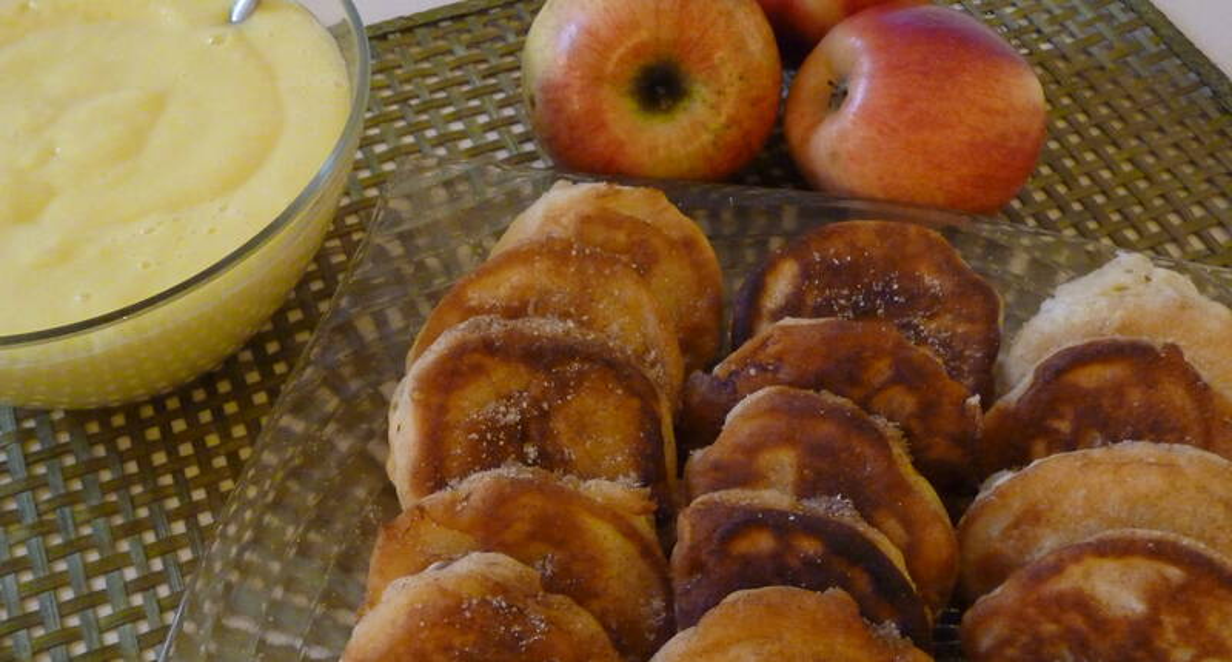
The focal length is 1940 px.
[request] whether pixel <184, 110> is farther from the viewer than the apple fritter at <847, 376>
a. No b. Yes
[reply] b.
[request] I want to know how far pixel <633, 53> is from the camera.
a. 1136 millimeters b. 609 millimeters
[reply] b.
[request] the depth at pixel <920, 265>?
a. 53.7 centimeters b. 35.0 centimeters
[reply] a.
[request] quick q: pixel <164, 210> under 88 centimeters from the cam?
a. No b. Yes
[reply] b.
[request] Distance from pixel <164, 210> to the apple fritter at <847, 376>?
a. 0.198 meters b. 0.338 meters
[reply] a.
